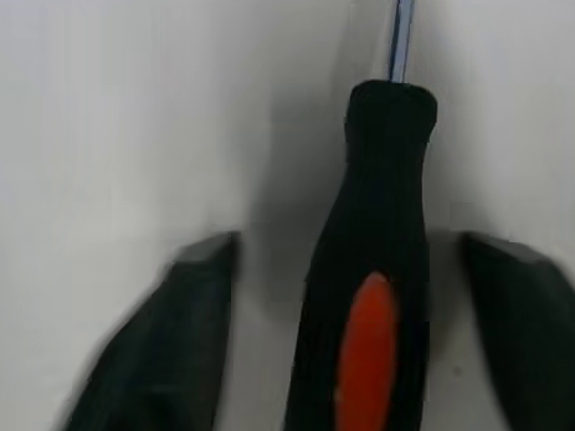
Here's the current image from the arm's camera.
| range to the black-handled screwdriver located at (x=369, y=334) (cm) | 8.1 |
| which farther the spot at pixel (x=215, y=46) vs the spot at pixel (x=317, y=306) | spot at pixel (x=215, y=46) |
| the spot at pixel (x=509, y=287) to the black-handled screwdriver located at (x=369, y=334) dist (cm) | 2.7 |
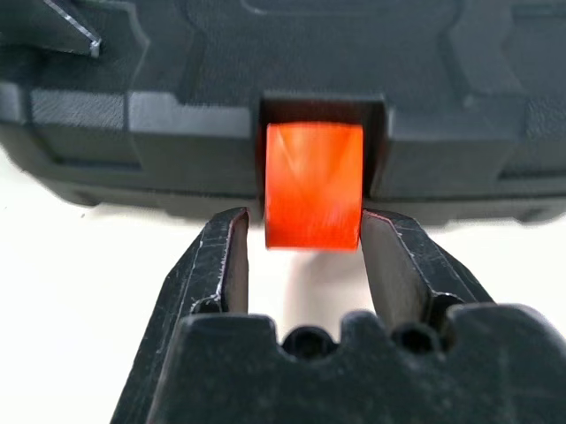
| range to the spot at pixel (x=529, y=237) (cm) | 15.3 |
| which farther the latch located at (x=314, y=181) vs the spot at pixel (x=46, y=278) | spot at pixel (x=46, y=278) |
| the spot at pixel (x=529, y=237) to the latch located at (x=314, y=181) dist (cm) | 11.3 |
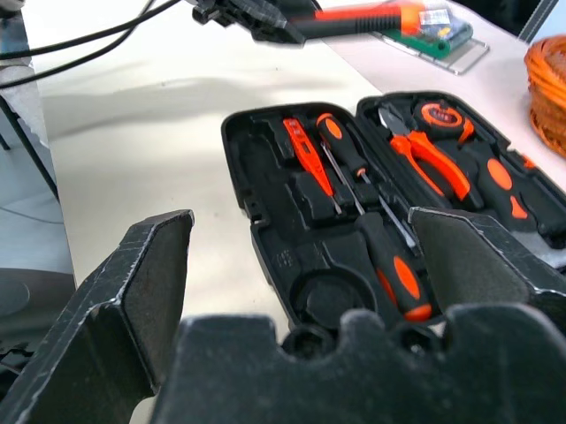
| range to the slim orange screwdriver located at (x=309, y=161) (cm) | 31.4 |
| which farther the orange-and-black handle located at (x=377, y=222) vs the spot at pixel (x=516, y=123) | spot at pixel (x=516, y=123) |
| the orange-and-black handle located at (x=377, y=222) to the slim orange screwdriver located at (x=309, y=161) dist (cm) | 8.3 |
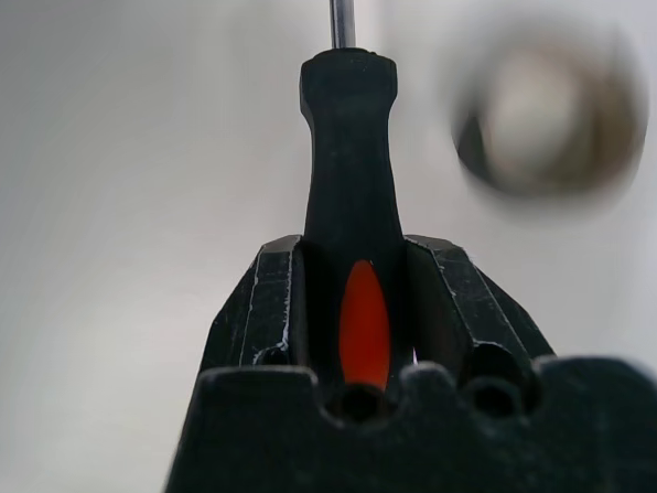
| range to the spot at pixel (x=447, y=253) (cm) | 8.5 |
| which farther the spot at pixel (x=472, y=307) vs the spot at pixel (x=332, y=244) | spot at pixel (x=332, y=244) |
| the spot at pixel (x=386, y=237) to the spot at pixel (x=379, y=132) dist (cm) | 2.4 |
